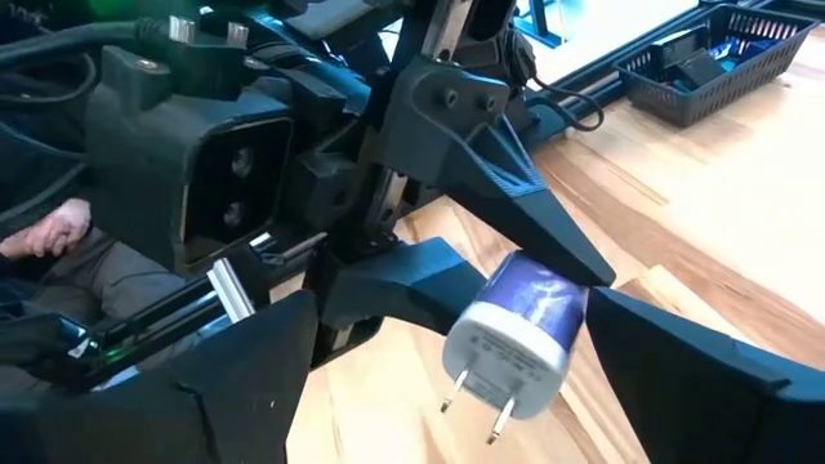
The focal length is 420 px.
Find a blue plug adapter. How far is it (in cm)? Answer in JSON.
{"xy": [516, 328], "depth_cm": 10.2}
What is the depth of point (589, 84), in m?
0.526
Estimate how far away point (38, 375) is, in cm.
45.9
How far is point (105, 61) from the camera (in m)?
0.098
